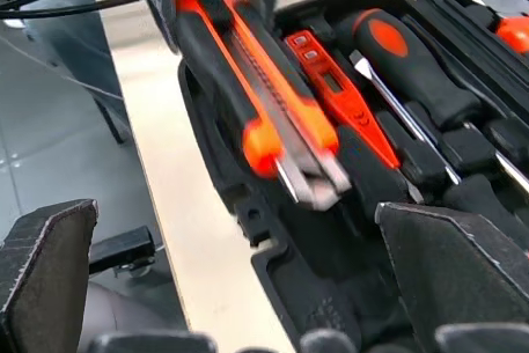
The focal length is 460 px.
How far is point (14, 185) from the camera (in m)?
1.30
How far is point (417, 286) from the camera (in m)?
0.09
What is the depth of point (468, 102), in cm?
21.4
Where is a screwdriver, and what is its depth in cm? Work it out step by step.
Pixel: (471, 195)
Opposite edges: (444, 201), (470, 176)
Apparent span = √((470 - 444)² + (201 - 176)²) = 36 px
Real span ≈ 1.5 cm
Distance from the camera = focal length × real span / apparent span = 460 × 1.5 / 36 = 19.2 cm
